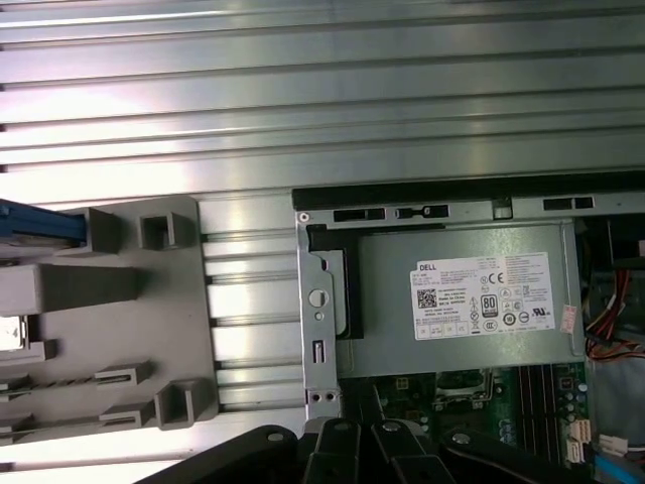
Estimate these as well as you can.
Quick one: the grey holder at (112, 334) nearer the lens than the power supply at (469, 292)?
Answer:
no
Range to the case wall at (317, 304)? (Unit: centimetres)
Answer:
It's roughly 20.3 cm from the lens.
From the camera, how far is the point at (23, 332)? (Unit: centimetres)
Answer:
Looks like 35.1 cm.
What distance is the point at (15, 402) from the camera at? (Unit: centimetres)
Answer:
It's about 36.0 cm away.
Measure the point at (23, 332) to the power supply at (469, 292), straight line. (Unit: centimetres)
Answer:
Roughly 37.5 cm.
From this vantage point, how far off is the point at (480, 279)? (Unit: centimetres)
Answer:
Roughly 21.8 cm from the viewpoint.
